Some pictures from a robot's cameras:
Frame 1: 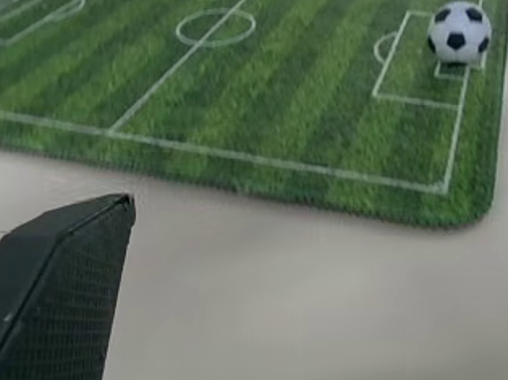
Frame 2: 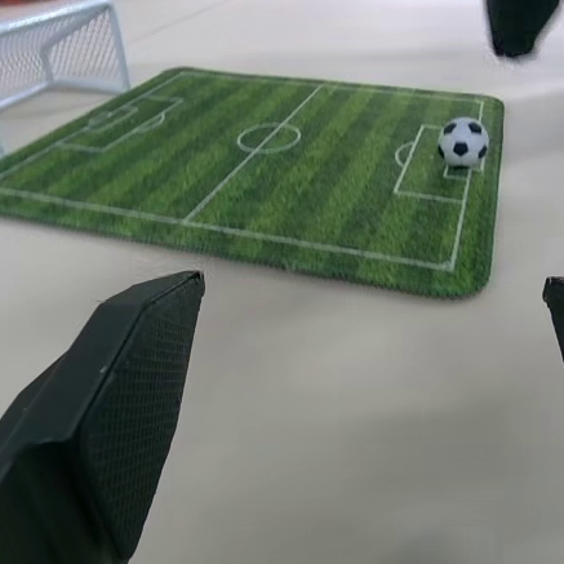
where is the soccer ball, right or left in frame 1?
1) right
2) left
1)
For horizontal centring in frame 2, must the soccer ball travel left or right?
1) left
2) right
1)
